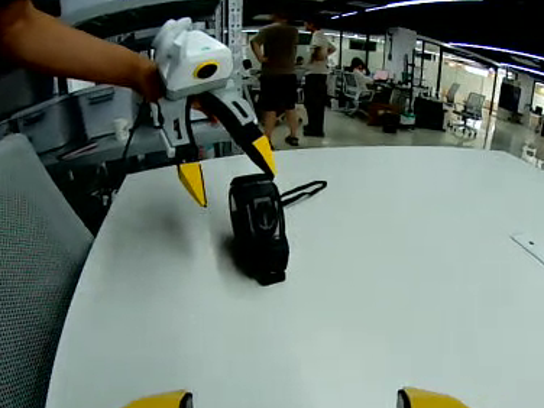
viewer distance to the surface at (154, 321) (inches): 9.5
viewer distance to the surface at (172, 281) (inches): 11.5
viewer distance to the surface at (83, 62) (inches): 11.7
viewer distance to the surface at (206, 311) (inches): 9.9
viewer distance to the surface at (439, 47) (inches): 194.6
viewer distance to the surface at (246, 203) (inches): 10.9
